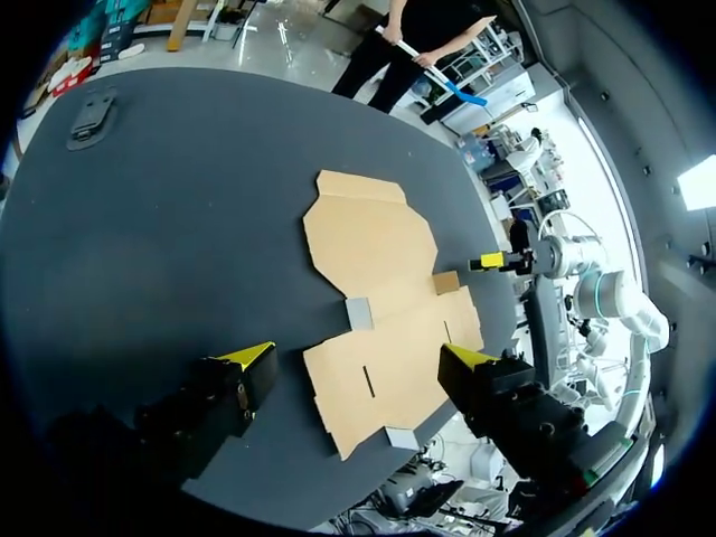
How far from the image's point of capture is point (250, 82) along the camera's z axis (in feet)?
0.932

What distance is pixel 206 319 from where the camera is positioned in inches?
7.01

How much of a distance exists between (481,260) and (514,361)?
0.365m

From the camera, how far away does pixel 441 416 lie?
0.322 metres

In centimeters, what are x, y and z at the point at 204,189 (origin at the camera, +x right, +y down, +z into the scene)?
(-16.9, -8.0, 20.7)

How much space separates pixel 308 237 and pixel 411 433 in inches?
10.28

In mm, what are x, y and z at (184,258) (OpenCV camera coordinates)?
(-167, -4, 179)

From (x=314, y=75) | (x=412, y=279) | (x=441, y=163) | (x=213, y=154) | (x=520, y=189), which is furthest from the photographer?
(x=520, y=189)

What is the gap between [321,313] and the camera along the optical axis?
25.5 centimetres

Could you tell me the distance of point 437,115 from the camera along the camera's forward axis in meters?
2.877

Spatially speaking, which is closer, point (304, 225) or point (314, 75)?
point (304, 225)

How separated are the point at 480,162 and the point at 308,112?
3.698 m

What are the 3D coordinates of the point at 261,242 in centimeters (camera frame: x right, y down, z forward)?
(-10.5, -2.2, 23.5)

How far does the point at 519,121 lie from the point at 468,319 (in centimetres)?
481.1

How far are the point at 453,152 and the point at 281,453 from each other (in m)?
0.924

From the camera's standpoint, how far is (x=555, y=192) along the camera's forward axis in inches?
114.09

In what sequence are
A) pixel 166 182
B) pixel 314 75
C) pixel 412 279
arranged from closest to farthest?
pixel 166 182, pixel 412 279, pixel 314 75

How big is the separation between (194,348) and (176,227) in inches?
4.61

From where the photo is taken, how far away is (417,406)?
0.293 meters

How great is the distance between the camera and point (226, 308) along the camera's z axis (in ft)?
0.635

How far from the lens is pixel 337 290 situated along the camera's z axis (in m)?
0.277

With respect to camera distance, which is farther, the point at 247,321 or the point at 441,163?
the point at 441,163

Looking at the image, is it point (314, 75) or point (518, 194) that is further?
point (518, 194)
